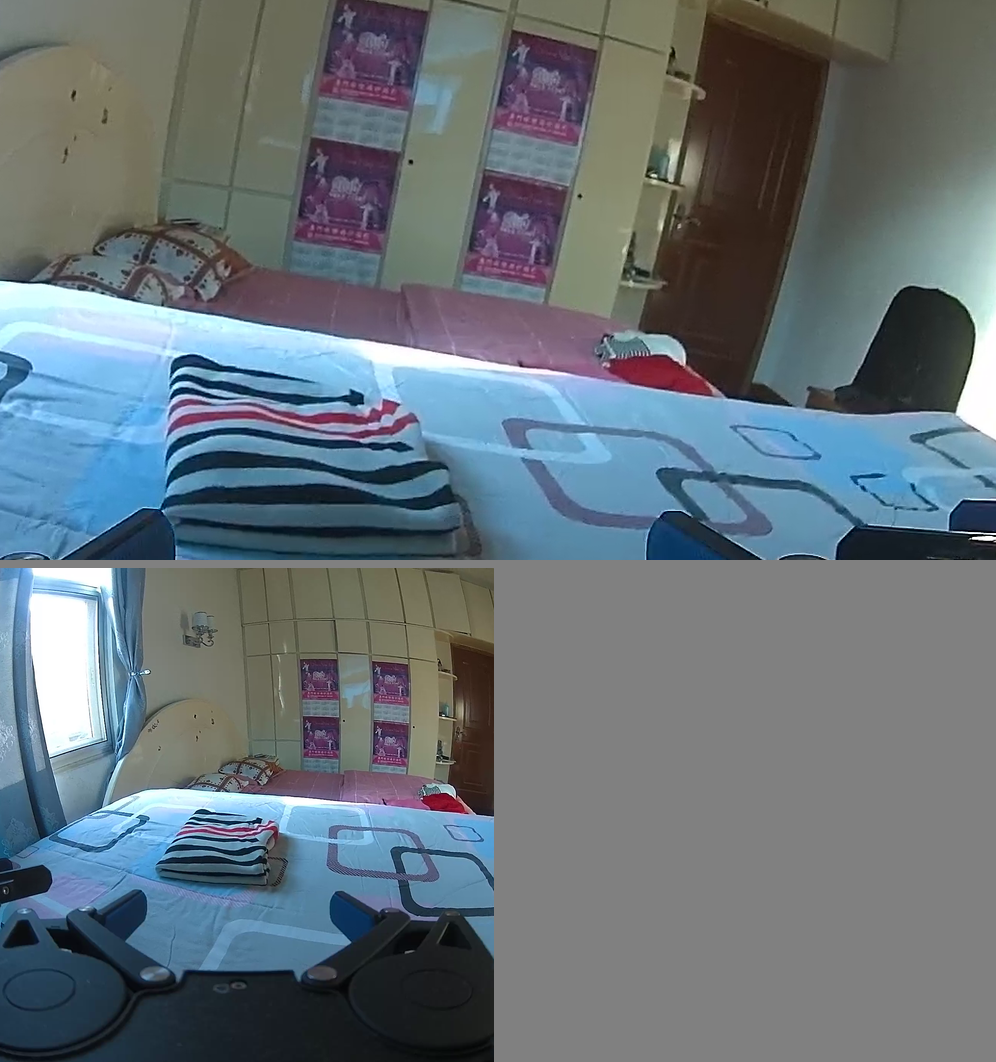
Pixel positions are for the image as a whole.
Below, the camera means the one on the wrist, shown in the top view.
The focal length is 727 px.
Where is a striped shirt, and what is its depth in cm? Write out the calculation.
Pixel: (308, 473)
Opposite edges: (165, 450), (440, 460)
Size in pixels = √((440 − 165)² + (460 − 450)²) = 275 px
True size ≈ 21.2 cm
Distance = focal length × true size ÷ size in pixels = 727 × 21.2 ÷ 275 = 56.0 cm
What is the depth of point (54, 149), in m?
1.671
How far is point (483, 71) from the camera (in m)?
2.961
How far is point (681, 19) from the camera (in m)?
3.306
